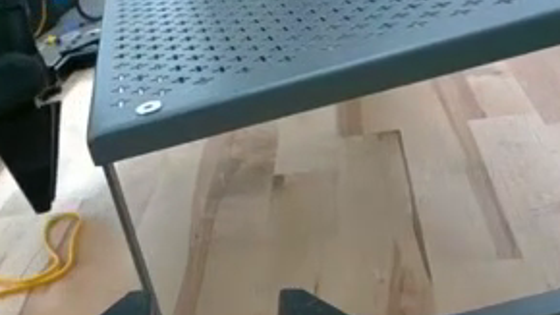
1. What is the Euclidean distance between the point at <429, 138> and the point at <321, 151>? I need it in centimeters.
approx 7cm
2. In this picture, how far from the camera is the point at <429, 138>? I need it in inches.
About 18in from the camera.
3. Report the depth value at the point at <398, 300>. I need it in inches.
Looks like 12in.
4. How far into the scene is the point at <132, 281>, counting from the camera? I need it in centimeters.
Somewhere near 36cm.
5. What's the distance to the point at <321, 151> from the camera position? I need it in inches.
I'd estimate 18in.
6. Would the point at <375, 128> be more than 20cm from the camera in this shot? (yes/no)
yes
